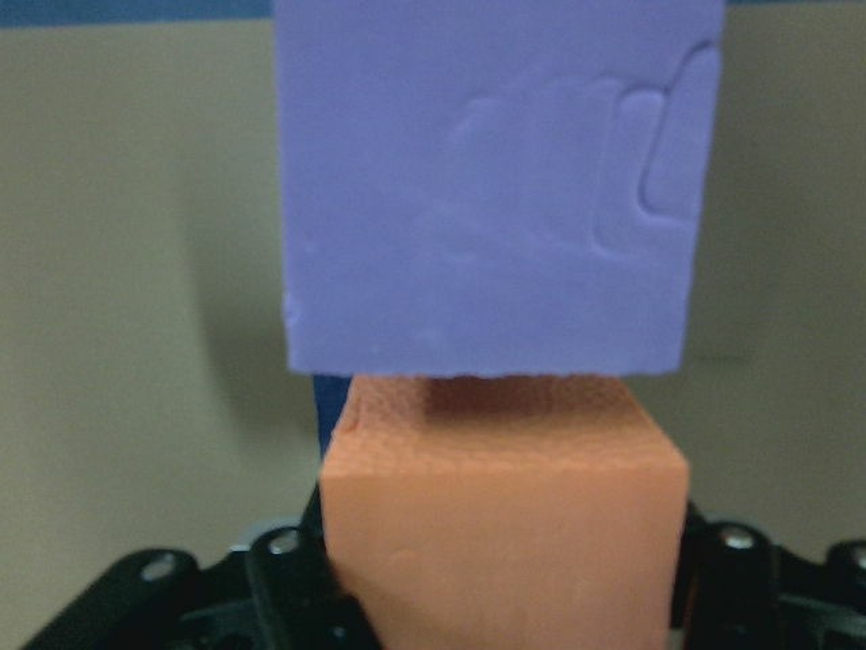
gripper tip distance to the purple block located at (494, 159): 0.097 m
